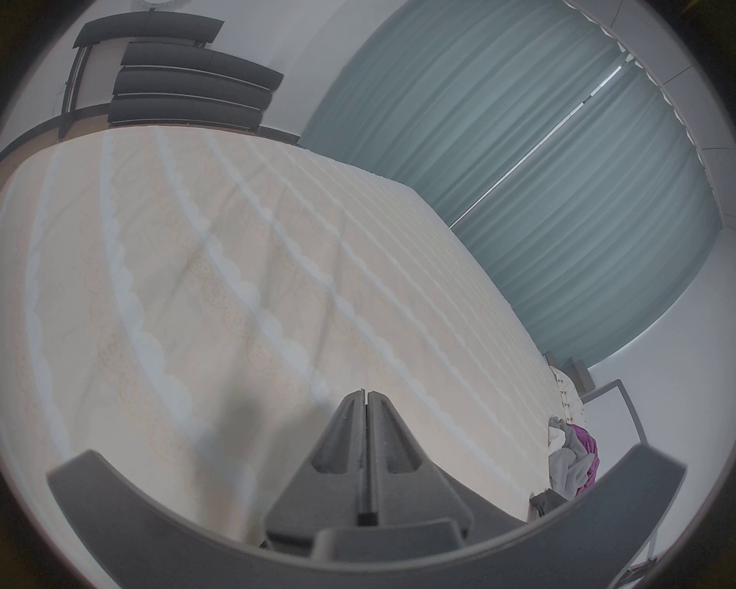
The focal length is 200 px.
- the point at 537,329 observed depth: 123cm.
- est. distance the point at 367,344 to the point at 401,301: 10cm.
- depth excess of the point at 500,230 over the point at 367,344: 96cm.
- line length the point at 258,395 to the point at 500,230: 149cm.
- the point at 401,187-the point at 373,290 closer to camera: The point at 373,290.
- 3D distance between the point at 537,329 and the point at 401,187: 144cm.
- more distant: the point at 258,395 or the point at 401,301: The point at 401,301.
